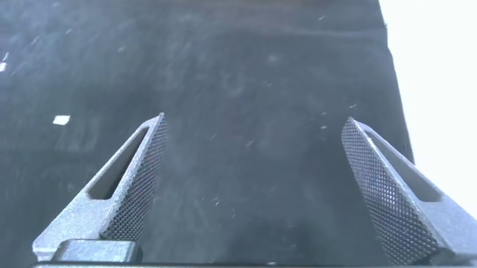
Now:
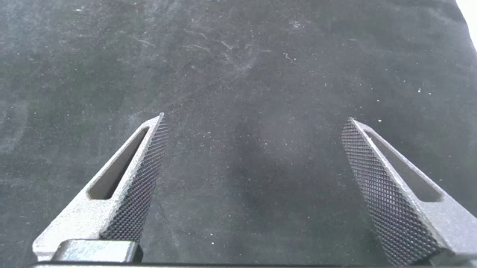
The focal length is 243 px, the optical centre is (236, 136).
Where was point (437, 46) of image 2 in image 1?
[372, 76]
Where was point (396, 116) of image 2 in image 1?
[337, 126]
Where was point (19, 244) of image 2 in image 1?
hidden
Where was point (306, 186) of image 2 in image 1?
[276, 171]
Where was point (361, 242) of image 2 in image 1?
[307, 204]
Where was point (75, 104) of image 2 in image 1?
[130, 119]
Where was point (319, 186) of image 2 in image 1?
[284, 171]
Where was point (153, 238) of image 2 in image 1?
[185, 202]
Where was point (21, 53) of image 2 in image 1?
[90, 84]
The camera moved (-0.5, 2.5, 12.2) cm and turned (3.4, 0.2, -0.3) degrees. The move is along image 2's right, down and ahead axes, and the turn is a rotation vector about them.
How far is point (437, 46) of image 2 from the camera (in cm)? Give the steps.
Match in image 1: (372, 76)
Lens distortion: small
Without the rotation = (372, 76) rotated by (-3.4, -0.2, 0.3) degrees = (369, 92)
Disparity in x = 369 − 437 = -68 px
Pixels from centre = 369 − 236 = 133 px
Depth = (focal length × move right − pixels from centre × move ahead) ÷ disparity = (243 × (-0.5) − 133 × 12.2) ÷ (-68) = (-121.5 − 1622.6) ÷ (-68) = -1744.1 ÷ (-68) = 25.6 cm
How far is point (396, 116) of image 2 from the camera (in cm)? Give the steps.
Match in image 1: (337, 126)
Lens distortion: small
Without the rotation = (337, 126) rotated by (-3.4, -0.2, 0.3) degrees = (336, 141)
Disparity in x = 336 − 396 = -60 px
Pixels from centre = 336 − 236 = 100 px
Depth = (focal length × move right − pixels from centre × move ahead) ÷ disparity = (243 × (-0.5) − 100 × 12.2) ÷ (-60) = (-121.5 − 1220) ÷ (-60) = -1341.5 ÷ (-60) = 22.4 cm
